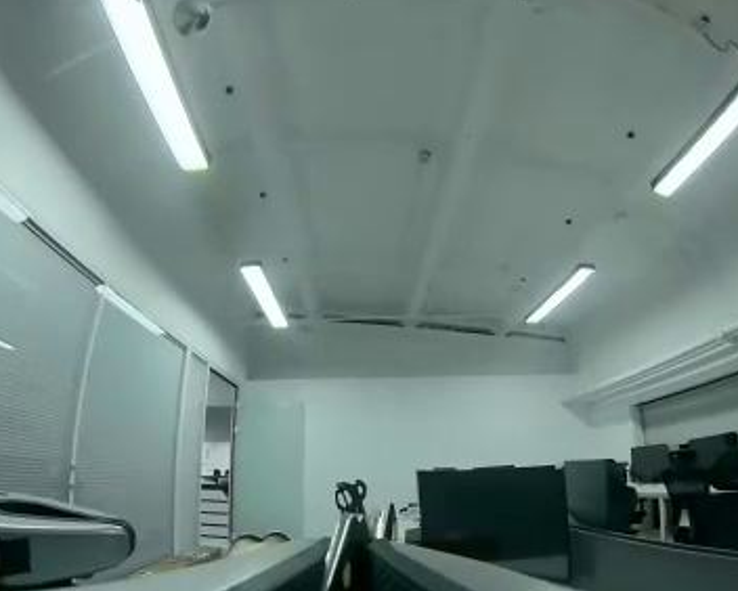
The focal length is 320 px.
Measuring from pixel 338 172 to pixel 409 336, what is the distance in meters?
2.699

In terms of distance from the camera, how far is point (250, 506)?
333.4cm

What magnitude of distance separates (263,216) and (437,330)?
2.966 metres

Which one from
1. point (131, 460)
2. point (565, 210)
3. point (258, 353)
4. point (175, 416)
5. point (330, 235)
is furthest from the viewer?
point (258, 353)

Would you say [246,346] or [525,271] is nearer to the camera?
[525,271]

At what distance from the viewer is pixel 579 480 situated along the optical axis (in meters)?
0.941

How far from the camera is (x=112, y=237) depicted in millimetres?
2024

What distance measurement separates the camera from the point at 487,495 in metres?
0.908

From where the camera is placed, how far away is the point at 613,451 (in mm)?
3446

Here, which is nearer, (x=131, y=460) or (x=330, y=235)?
(x=131, y=460)

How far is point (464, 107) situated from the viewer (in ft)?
7.181

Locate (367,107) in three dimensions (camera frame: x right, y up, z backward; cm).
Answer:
(-0.1, 141.2, -235.5)

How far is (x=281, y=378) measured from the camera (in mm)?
4332

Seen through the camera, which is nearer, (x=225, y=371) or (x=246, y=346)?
(x=225, y=371)

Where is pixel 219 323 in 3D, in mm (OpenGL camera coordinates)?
(-1855, -287, -3738)

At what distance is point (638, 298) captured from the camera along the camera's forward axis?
130.59 inches

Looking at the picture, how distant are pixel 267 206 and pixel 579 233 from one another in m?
3.195

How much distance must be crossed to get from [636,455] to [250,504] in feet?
16.396

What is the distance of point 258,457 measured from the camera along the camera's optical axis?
3684 mm

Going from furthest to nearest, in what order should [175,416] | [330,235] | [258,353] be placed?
[258,353] → [330,235] → [175,416]

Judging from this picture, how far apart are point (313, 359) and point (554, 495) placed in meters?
4.030

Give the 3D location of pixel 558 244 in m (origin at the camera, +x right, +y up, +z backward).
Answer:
(2.048, 0.643, -3.302)

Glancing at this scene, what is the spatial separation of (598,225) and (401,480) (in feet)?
12.263
